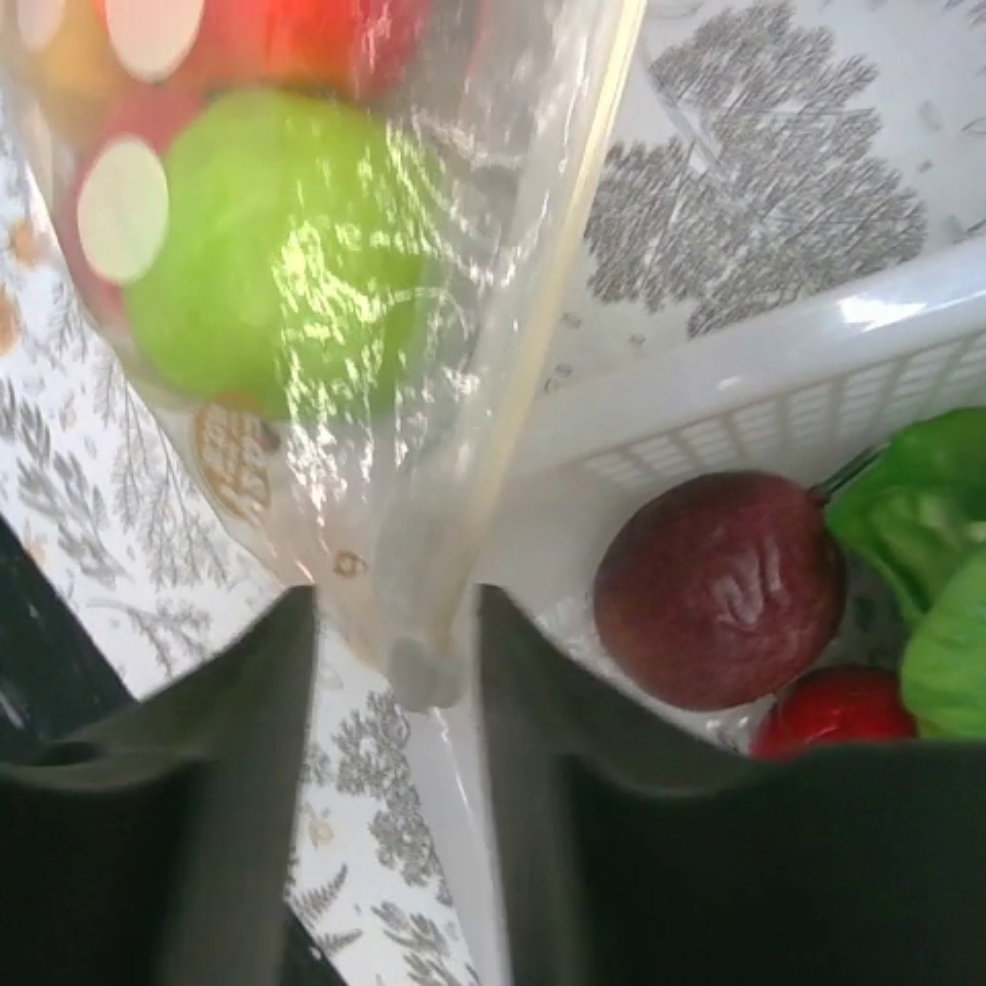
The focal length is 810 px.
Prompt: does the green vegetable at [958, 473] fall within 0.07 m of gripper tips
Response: no

